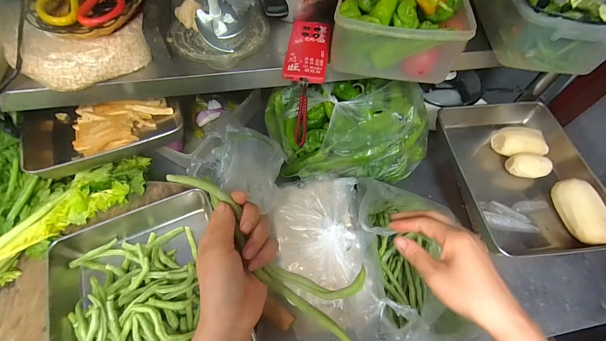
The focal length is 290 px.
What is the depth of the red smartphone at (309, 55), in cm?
53.7
